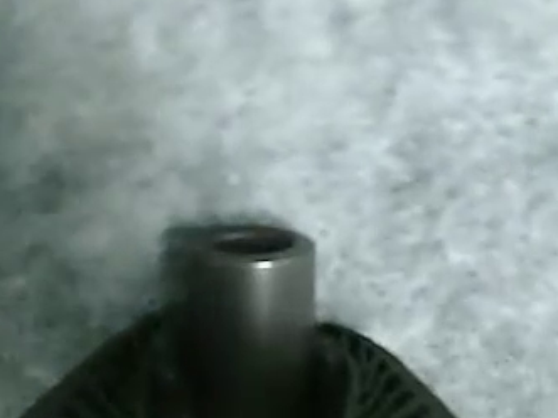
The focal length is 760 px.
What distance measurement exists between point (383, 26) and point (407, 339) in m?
0.055

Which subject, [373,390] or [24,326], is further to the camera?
[24,326]

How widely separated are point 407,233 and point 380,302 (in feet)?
0.045

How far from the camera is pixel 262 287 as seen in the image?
10.8cm

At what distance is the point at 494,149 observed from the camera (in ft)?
0.406

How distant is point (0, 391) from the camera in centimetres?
13.3

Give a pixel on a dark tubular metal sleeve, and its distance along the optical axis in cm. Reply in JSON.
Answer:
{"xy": [243, 289], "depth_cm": 10.8}

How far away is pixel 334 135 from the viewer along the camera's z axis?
0.418ft

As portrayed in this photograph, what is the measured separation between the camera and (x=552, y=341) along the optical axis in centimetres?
13.2

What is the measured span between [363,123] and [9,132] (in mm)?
57

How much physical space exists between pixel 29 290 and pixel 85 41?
0.140ft

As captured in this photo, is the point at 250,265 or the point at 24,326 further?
the point at 24,326

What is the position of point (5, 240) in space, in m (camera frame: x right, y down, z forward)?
(-0.045, 0.005, 0.127)

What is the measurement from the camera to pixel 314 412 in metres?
0.118

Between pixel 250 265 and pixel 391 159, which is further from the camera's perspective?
pixel 391 159

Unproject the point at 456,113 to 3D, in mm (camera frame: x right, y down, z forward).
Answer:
(29, -16, 123)

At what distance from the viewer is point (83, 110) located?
0.123 m

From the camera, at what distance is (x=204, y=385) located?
0.373 feet
